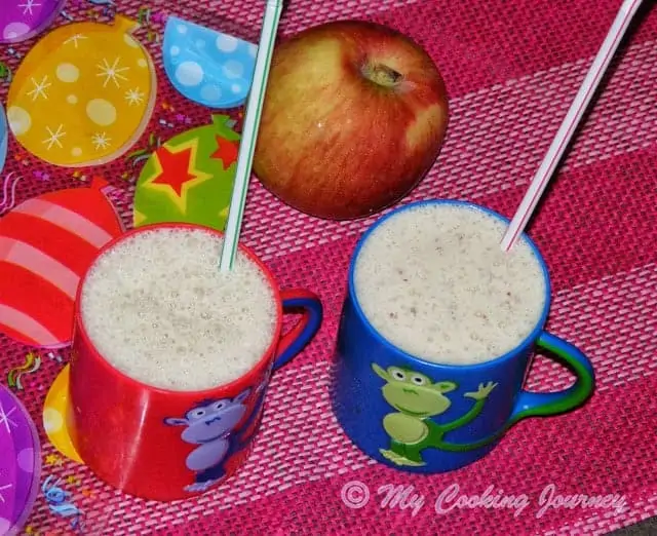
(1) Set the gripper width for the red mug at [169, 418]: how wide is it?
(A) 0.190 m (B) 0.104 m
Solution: B
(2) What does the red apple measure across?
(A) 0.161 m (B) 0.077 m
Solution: B
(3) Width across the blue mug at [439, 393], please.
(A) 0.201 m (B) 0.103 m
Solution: B
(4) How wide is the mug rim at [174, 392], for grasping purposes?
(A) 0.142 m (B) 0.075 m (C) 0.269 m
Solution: B
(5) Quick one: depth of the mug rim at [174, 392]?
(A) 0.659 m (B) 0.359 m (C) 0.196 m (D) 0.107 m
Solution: A
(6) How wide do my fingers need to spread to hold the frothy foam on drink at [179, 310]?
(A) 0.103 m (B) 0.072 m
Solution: B
